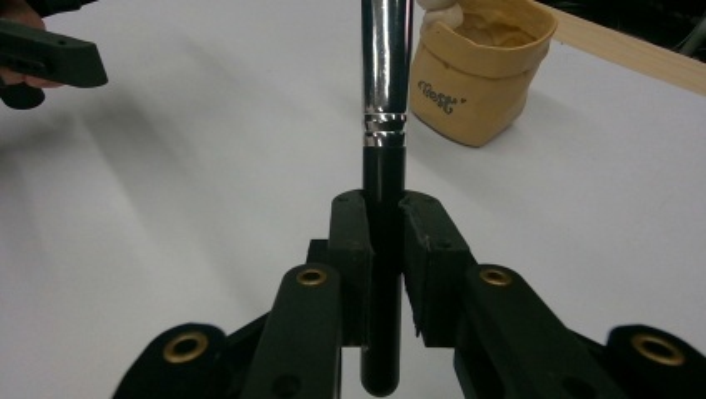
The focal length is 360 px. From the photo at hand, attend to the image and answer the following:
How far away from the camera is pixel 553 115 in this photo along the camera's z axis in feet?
0.90

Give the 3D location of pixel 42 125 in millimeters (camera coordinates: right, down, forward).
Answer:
(-248, -59, 287)

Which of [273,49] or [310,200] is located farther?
[273,49]

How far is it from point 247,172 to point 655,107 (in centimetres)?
30.9

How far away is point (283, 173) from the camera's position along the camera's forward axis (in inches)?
9.71

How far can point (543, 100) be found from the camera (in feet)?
0.93

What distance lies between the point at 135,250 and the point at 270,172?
0.09 metres

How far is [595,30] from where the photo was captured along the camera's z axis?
38.6 cm

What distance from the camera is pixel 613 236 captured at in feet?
0.68

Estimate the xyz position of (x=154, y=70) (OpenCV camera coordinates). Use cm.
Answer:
(-18.2, -11.8, 33.0)

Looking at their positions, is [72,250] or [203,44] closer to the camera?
[72,250]

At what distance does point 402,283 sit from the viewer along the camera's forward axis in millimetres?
89

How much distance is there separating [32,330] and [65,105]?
20.1 centimetres

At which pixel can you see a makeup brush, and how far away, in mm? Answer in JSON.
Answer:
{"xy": [383, 100], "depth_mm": 79}

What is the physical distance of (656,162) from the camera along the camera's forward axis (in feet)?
0.79

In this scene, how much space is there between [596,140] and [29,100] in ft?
1.33

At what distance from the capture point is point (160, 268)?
0.21m

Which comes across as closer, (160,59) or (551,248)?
(551,248)
